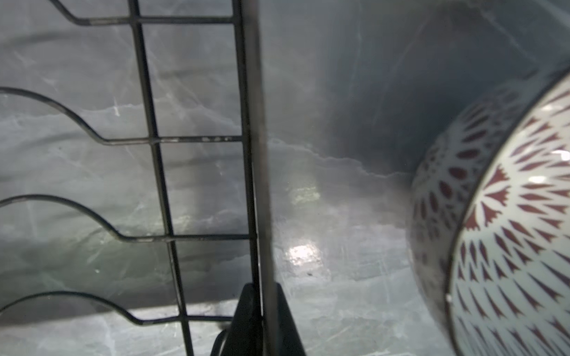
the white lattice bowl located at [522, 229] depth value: 12.9 centimetres
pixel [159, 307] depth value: 12.2 centimetres
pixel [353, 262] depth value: 13.6 centimetres
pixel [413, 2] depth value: 10.6 centimetres
